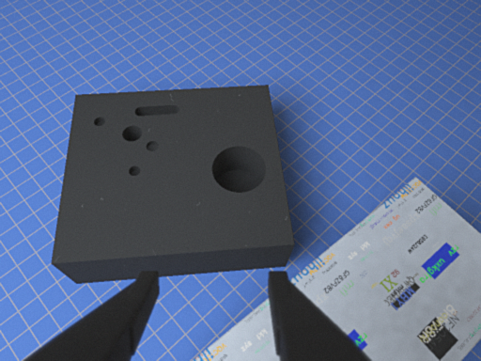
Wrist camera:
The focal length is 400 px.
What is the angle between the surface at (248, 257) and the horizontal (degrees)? Roughly 90°
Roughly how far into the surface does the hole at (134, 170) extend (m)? Roughly 0.008 m
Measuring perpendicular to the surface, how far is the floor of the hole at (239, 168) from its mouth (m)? Roughly 0.041 m
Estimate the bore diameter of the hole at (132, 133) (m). Roughly 0.018 m
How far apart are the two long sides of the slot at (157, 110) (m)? Roughly 0.011 m
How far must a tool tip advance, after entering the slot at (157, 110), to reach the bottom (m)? Roughly 0.012 m
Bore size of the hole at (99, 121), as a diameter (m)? Roughly 0.010 m
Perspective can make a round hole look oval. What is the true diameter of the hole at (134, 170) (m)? Roughly 0.010 m
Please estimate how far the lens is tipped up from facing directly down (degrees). Roughly 29°
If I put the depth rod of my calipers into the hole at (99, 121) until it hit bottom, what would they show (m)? Roughly 0.007 m
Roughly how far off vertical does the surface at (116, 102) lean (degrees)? Roughly 90°
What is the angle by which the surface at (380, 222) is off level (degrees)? Roughly 0°
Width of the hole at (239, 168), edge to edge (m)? Roughly 0.047 m
